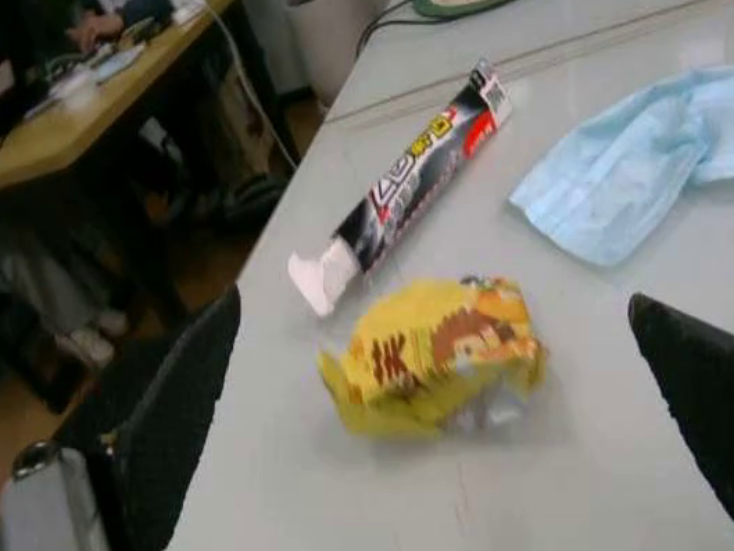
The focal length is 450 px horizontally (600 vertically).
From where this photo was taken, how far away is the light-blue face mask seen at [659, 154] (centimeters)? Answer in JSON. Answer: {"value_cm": 25.2}
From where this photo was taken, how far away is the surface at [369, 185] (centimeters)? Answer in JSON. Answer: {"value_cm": 36.4}
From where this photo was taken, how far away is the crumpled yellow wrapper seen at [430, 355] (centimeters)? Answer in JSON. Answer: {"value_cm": 19.9}
